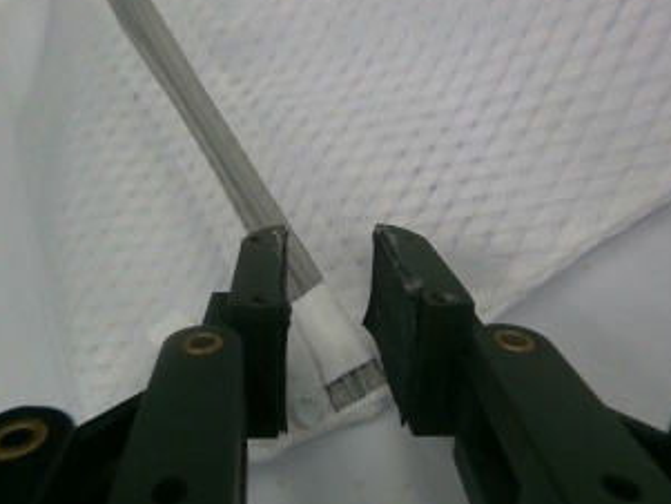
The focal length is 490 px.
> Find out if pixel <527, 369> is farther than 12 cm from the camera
No.
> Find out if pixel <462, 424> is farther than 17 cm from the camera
No.
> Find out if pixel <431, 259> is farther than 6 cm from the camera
Yes.
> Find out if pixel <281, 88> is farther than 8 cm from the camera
Yes.
